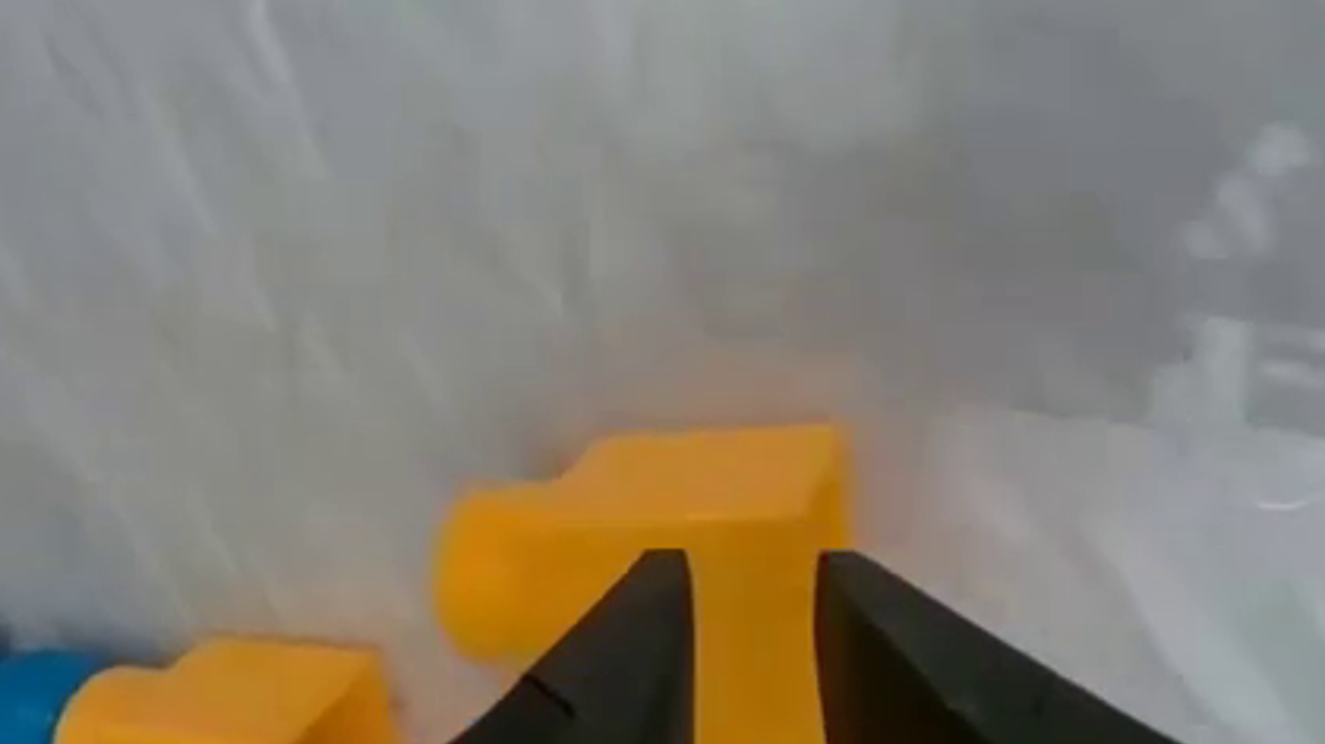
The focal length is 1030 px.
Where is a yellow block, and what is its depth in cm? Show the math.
Location: (250, 729)
Edge pixels: (61, 723), (389, 723)
Apparent span = 389 − 61 = 328 px
Actual span ≈ 5.8 cm
Depth = focal length × actual span / apparent span = 1030 × 5.8 / 328 = 18.2 cm
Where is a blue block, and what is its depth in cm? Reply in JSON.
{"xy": [17, 691], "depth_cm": 19.6}
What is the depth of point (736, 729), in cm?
13.2
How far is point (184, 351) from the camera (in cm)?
18.1
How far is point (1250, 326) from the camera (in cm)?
12.9
